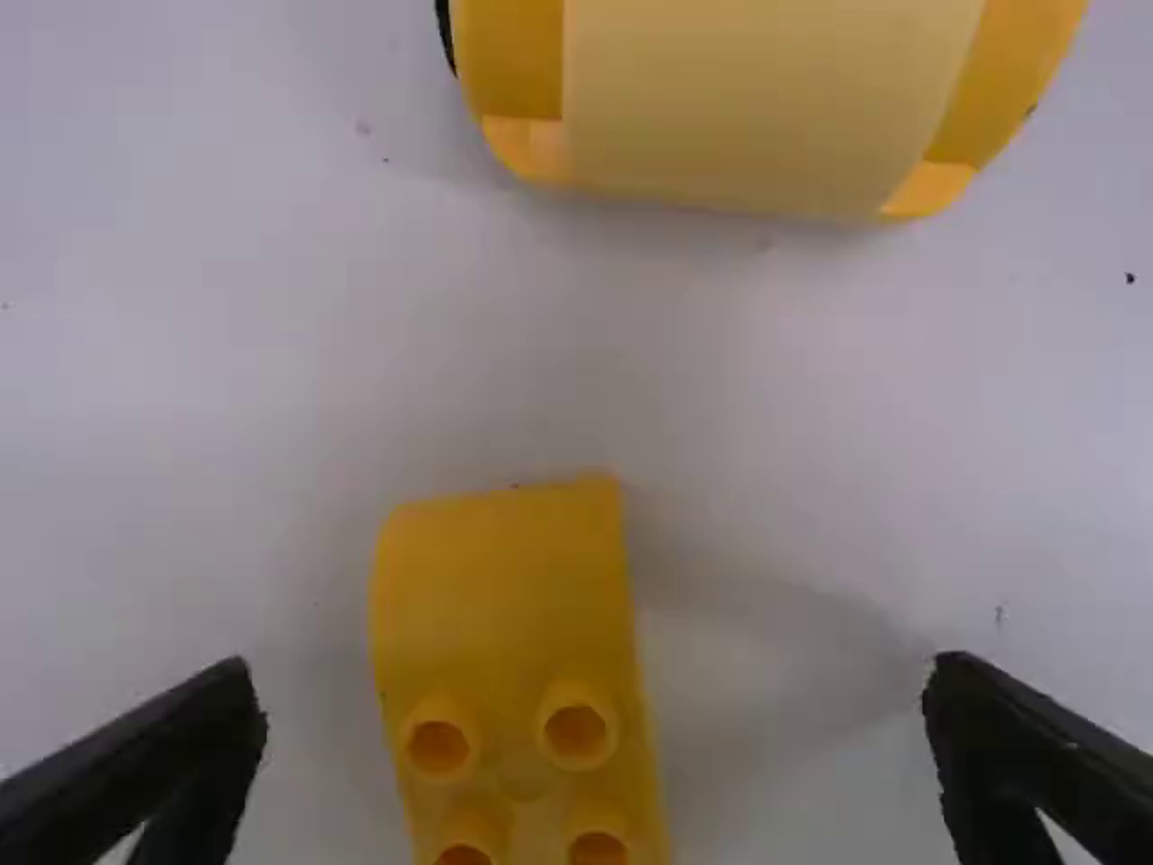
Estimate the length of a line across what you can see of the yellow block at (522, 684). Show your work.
Real span ≈ 3.0 cm
Edge pixels: (383, 703), (636, 669)
Span in the image = √((636 - 383)² + (703 - 669)²) = 255 px
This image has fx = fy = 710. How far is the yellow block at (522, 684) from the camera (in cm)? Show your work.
Depth = focal length · real span / span in the image = 710 · 3.0 / 255 = 8.4 cm
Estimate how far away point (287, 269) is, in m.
0.097
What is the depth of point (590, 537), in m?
0.086
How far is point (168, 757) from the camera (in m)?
0.075
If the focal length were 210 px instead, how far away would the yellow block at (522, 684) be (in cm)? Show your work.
Depth = focal length · real span / span in the image = 210 · 3.0 / 255 = 2.5 cm
